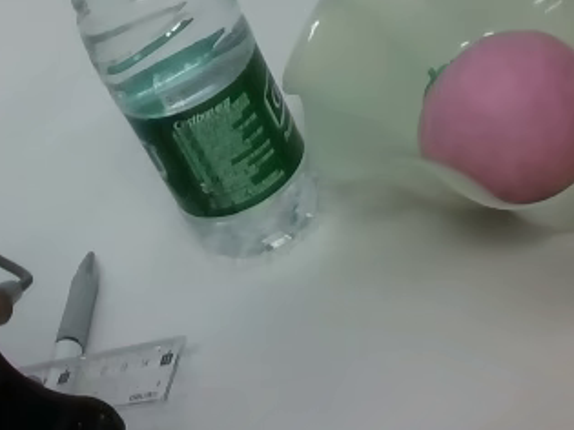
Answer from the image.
- the pink peach at x=512, y=113 z-depth (millimeters): 383
- point x=75, y=150 vs point x=507, y=40 nearer: point x=507, y=40
- nearer to lens (point x=562, y=153 / point x=263, y=235): point x=562, y=153
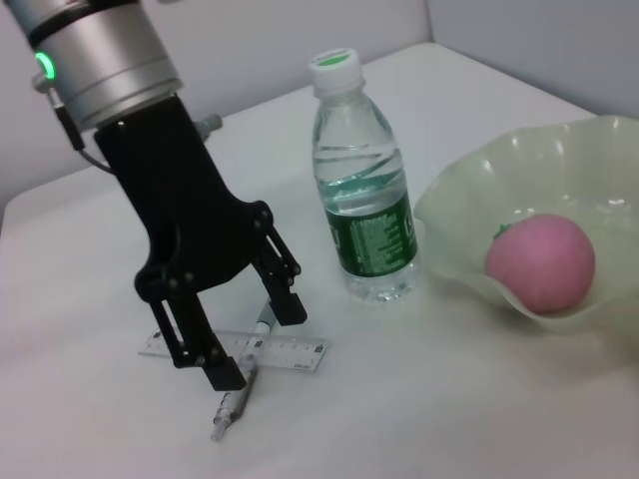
- the bottle at x=365, y=199 z-depth (millimeters): 391
- point x=193, y=244 vs point x=315, y=387 nearer: point x=193, y=244
- nearer to lens (point x=266, y=39 / the pen at x=236, y=400): pen at x=236, y=400
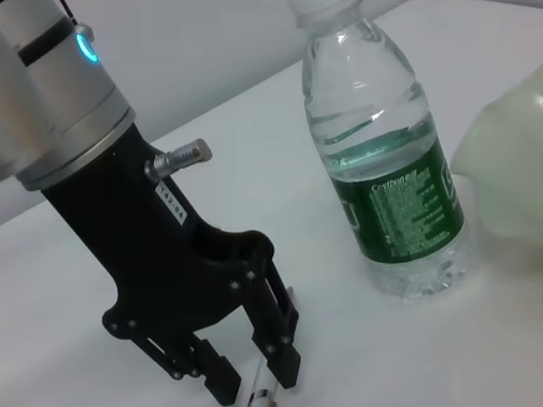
- point x=54, y=65 z-depth (millimeters): 277
- point x=358, y=97 vs point x=92, y=308 nearer: point x=358, y=97
- nearer to lens (point x=98, y=386 / point x=433, y=132): point x=433, y=132
